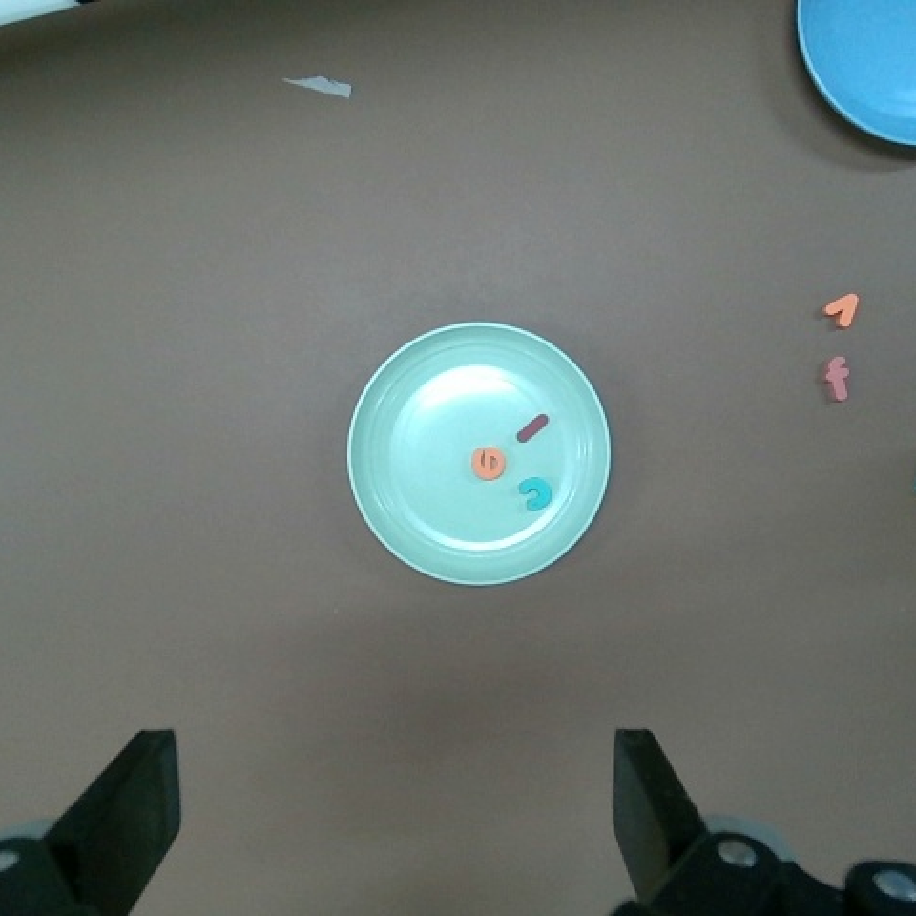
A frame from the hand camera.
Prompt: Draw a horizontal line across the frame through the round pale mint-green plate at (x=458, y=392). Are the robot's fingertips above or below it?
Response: below

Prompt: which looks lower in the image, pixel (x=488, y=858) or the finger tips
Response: pixel (x=488, y=858)

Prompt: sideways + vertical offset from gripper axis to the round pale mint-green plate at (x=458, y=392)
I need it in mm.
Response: 20 mm right, 83 mm up

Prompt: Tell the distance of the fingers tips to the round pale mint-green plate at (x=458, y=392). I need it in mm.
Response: 425 mm

